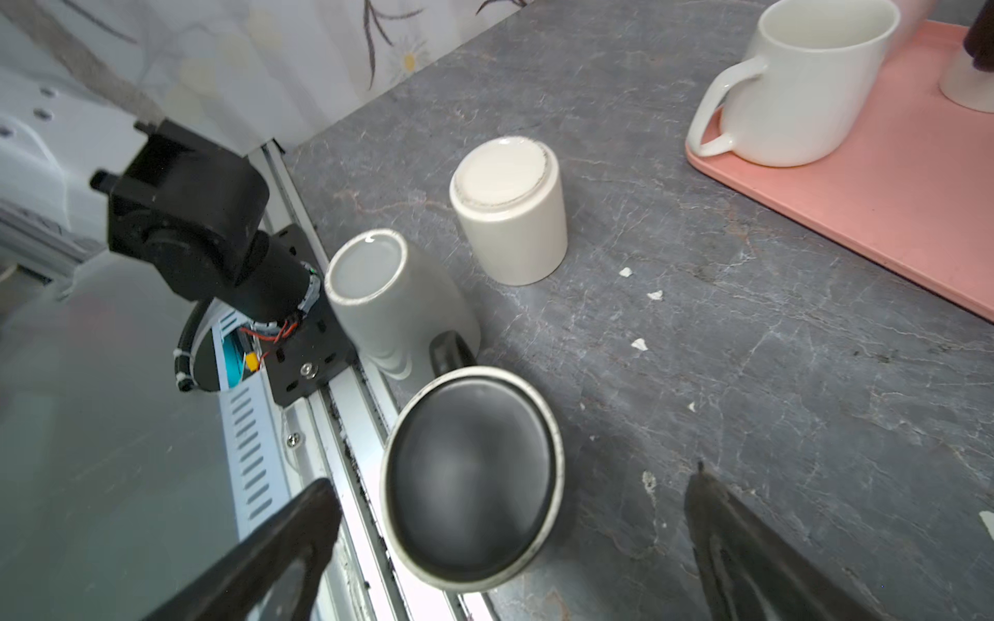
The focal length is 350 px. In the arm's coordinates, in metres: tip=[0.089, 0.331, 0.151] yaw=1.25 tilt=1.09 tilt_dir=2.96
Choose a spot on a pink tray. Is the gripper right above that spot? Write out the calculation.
Pink tray: at (899, 195)
Where the gripper would land: (536, 514)
Error right in the image ≈ 0.270 m
Error up in the image ≈ 0.195 m
Image right, in the arm's axes = (cos(yaw), sin(yaw)) = (cos(1.25), sin(1.25)) = (0.315, 0.949)
Image up, in the arm's axes = (-sin(yaw), cos(yaw)) = (-0.949, 0.315)
Move = error right * image right + error up * image up = 0.270 * (0.315, 0.949) + 0.195 * (-0.949, 0.315) = (-0.100, 0.318) m
New position = tip + move = (0.089, 0.331) + (-0.100, 0.318) = (-0.011, 0.649) m
Distance to move = sqrt((-0.100)^2 + 0.318^2) = 0.333 m
Lined up (within 0.02 m)? 0.333 >= 0.02, so no
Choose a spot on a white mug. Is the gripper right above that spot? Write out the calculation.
White mug: at (799, 87)
Where the gripper would land: (536, 514)
Error right in the image ≈ 0.195 m
Error up in the image ≈ 0.241 m
Image right, in the arm's axes = (cos(yaw), sin(yaw)) = (cos(1.25), sin(1.25)) = (0.315, 0.949)
Image up, in the arm's axes = (-sin(yaw), cos(yaw)) = (-0.949, 0.315)
Move = error right * image right + error up * image up = 0.195 * (0.315, 0.949) + 0.241 * (-0.949, 0.315) = (-0.167, 0.261) m
New position = tip + move = (0.089, 0.331) + (-0.167, 0.261) = (-0.078, 0.592) m
Distance to move = sqrt((-0.167)^2 + 0.261^2) = 0.310 m
Lined up (within 0.02 m)? 0.310 >= 0.02, so no
